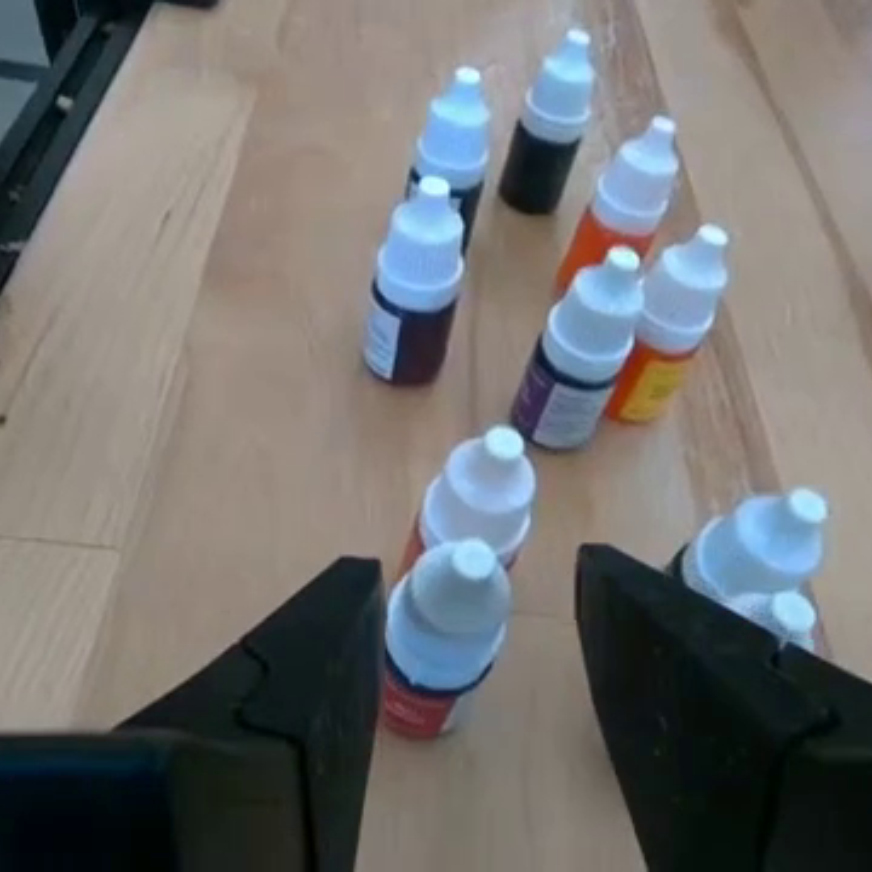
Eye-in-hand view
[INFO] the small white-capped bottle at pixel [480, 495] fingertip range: 13 millimeters
